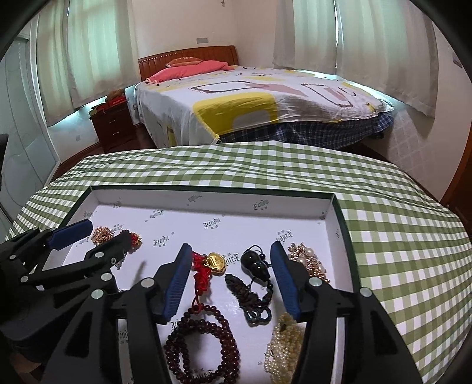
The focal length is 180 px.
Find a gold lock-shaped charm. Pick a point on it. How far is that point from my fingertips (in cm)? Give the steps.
Where the fingertips would meet: at (231, 252), depth ~ 12.9 cm
Gold lock-shaped charm: at (211, 265), depth ~ 14.9 cm
Ahead = object depth - fingertip depth = 14.9 - 12.9 = 2.0 cm
Right of the fingertips ~ -1.7 cm
Down from the fingertips ~ 1.8 cm
Straight-line distance = sqrt(ahead**2 + right**2 + down**2) = sqrt(2.0**2 + (-1.7)**2 + 1.8**2) = 3.2 cm
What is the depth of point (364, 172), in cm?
27.4
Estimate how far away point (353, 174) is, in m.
0.272
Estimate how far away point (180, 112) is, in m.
0.388
